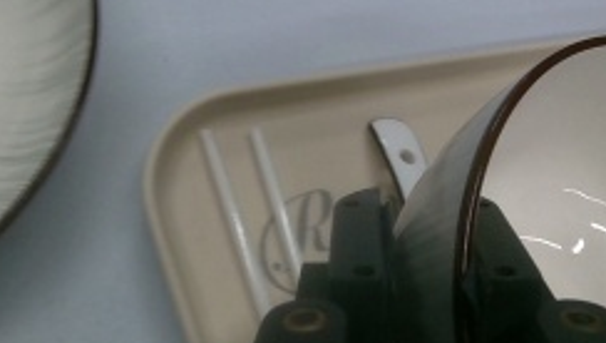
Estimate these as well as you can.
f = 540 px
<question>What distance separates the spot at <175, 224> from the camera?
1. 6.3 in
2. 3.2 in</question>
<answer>1. 6.3 in</answer>
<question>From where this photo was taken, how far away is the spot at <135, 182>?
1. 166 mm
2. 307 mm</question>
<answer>1. 166 mm</answer>
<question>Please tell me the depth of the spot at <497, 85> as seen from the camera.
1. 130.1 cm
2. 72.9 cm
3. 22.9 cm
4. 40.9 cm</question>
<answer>3. 22.9 cm</answer>
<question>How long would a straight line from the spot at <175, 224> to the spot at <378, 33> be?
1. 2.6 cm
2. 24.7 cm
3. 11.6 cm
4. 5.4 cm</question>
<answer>3. 11.6 cm</answer>
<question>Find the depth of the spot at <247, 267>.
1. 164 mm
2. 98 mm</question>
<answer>1. 164 mm</answer>
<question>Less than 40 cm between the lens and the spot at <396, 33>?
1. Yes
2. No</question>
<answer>1. Yes</answer>
